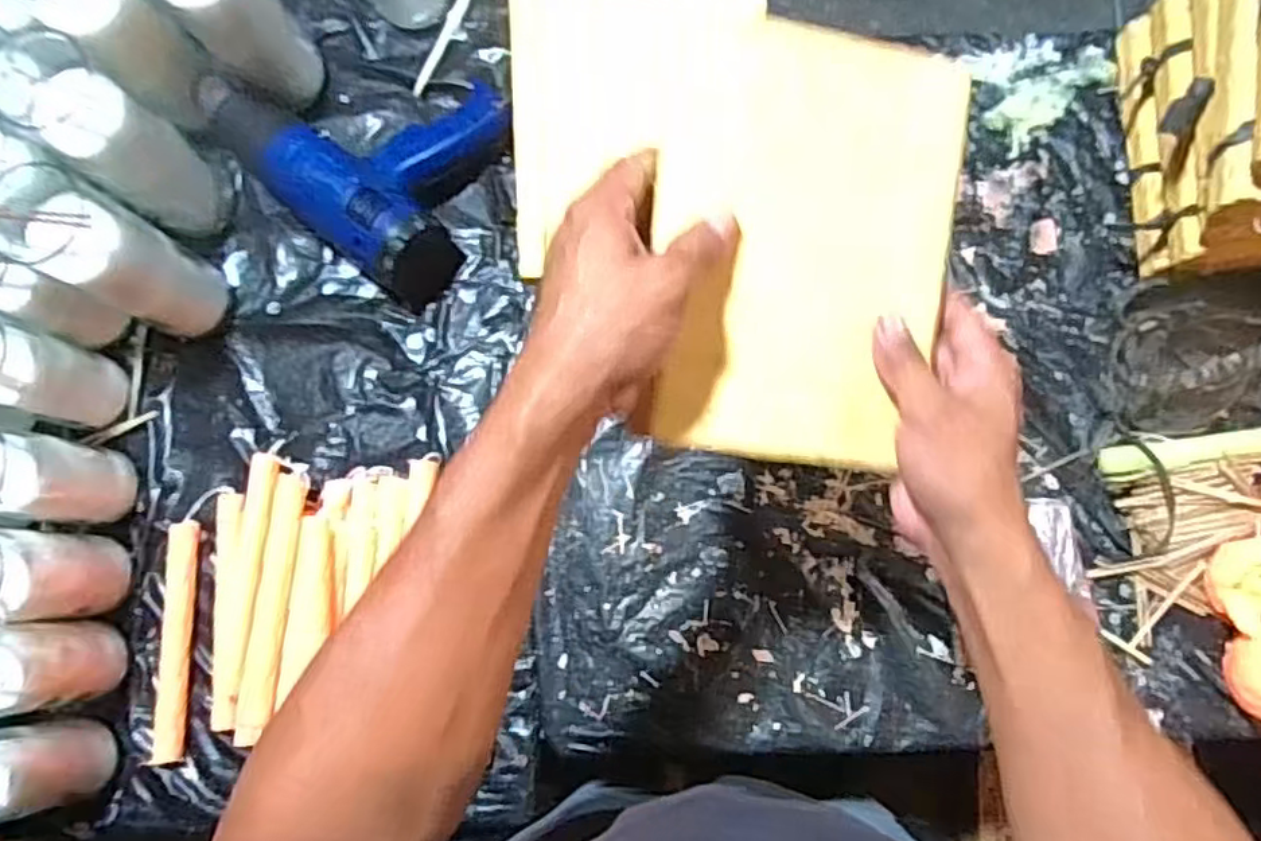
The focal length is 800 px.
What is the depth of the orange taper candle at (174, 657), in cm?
65.1
